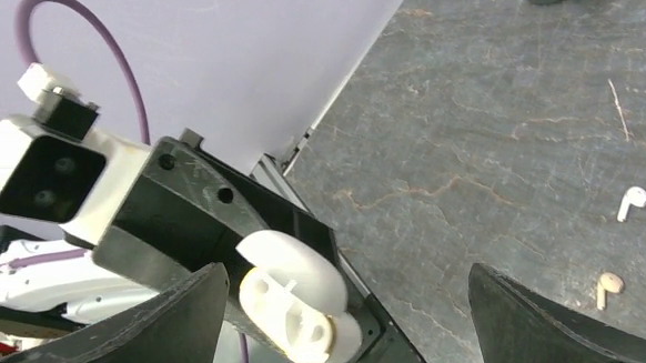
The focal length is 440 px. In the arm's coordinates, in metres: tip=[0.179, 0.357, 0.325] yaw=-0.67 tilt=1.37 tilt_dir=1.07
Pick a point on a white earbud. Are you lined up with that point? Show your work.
White earbud: at (637, 197)
Where the gripper would land if it went straight down: (584, 357)
Error right in the image ≈ 0.072 m
Error up in the image ≈ 0.123 m
Image right, in the arm's axes = (cos(yaw), sin(yaw)) = (cos(-0.67), sin(-0.67)) = (0.784, -0.621)
Image up, in the arm's axes = (-sin(yaw), cos(yaw)) = (0.621, 0.784)
Move = error right × image right + error up × image up = 0.072 × (0.784, -0.621) + 0.123 × (0.621, 0.784) = (0.133, 0.052) m
New position = tip + move = (0.179, 0.357) + (0.133, 0.052) = (0.312, 0.409) m
Distance to move = √(0.133² + 0.052²) = 0.143 m
Lined up (within 0.02 m)? 0.143 ≥ 0.02, so no
